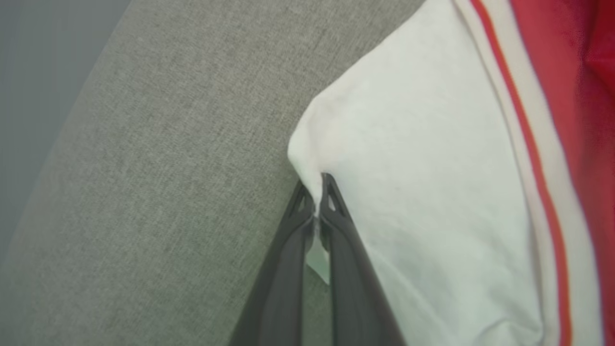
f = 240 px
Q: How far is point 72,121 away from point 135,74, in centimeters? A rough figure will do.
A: 4 centimeters
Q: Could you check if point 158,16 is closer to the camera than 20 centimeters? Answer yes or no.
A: yes
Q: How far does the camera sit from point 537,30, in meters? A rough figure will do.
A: 0.09 meters
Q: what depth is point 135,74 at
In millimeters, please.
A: 115 millimeters
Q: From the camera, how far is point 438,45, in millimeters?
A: 103 millimeters
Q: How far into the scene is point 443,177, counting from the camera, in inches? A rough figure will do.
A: 4 inches
